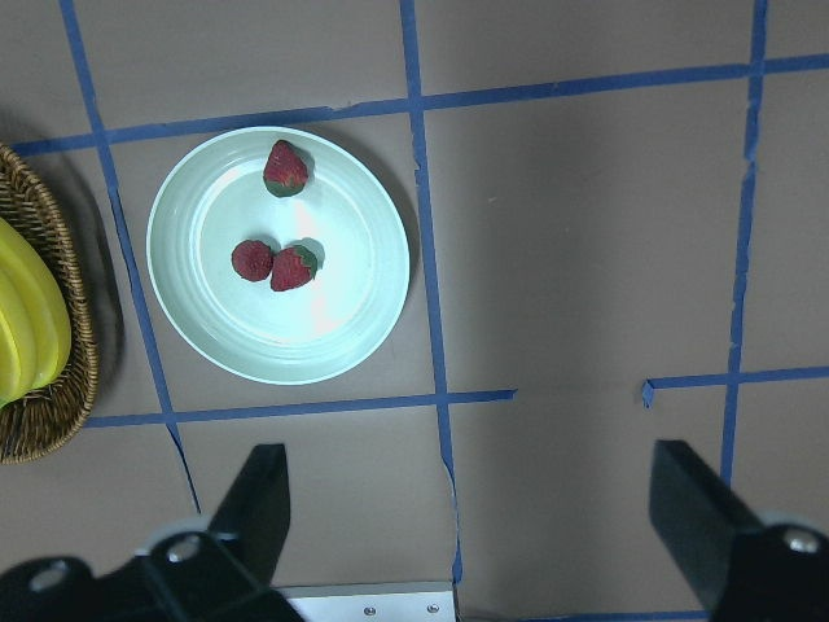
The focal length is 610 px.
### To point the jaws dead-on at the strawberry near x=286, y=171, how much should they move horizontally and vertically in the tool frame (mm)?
left by 113 mm / up by 78 mm

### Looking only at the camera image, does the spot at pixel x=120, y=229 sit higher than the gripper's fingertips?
yes

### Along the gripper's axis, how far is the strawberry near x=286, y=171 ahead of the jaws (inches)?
11.0 in

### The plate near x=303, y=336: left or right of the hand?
left

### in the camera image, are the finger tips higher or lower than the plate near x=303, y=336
lower

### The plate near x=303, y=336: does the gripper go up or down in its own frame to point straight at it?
down

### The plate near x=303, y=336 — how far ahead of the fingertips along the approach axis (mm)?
320 mm

